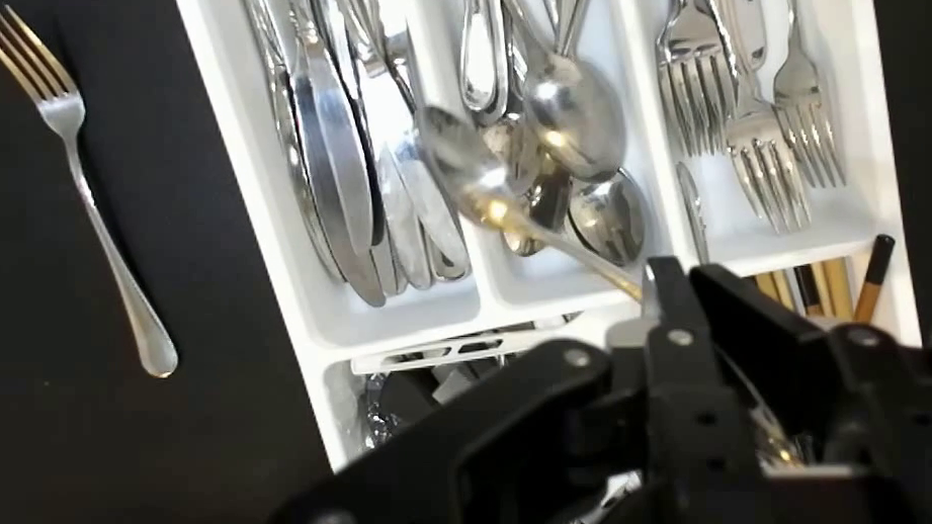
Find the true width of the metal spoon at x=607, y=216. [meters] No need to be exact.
0.03 meters

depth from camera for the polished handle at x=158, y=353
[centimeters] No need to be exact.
41 centimeters

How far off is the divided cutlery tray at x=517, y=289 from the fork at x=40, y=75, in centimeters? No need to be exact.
27 centimeters

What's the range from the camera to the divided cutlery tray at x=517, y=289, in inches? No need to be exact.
14 inches

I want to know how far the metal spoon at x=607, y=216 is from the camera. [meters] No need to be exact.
0.35 meters

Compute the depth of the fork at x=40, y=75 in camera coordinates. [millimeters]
379 millimeters

